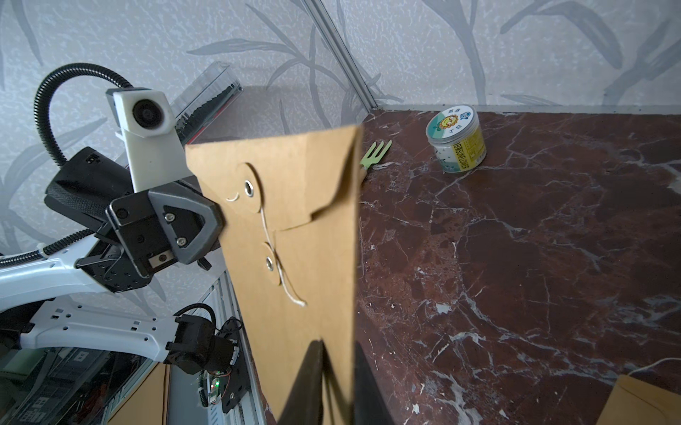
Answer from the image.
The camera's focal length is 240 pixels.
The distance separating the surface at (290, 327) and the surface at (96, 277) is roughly 30.9 cm.
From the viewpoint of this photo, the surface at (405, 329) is 36.4 cm away.
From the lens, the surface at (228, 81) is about 57.3 cm away.
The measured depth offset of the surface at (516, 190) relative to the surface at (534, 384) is 12.3 cm.
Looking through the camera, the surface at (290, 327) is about 12.4 cm away.
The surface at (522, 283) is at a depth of 30.9 cm.
